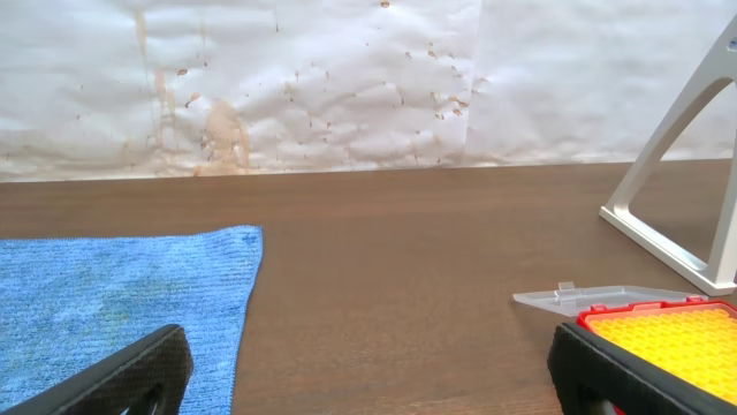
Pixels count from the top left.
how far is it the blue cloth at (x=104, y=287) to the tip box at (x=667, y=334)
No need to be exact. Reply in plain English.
approx 48cm
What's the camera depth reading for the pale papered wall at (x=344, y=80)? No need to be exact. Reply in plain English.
I'd say 57cm.
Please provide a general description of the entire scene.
A brown work surface stands before a wrinkled white backdrop marked with brown stains and spots. A blue cloth lies at the left, while a pale angled support and a red-edged box with a yellow perforated insert and a clear lid are at the right. Two dark gripper fingers extend into the lower part of the view.
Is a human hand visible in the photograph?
No, none is visible.
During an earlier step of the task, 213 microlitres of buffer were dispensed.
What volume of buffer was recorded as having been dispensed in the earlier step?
213 microlitres
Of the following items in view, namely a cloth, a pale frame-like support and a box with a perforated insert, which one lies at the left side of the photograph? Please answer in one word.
Cloth
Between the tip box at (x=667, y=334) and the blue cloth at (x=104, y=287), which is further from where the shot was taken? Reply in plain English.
That's the blue cloth.
